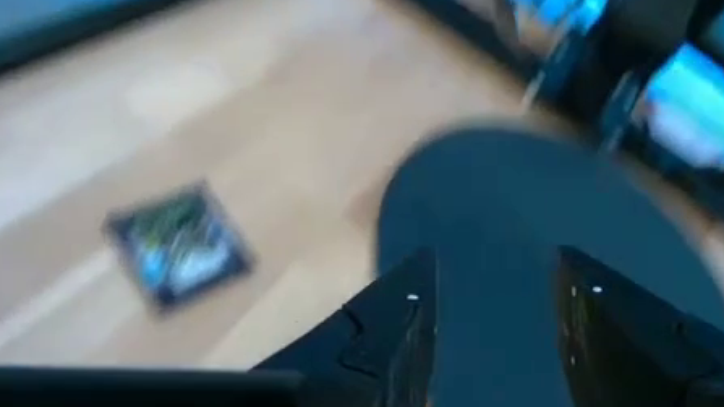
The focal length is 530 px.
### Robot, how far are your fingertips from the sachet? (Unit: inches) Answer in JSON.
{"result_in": 11.6}

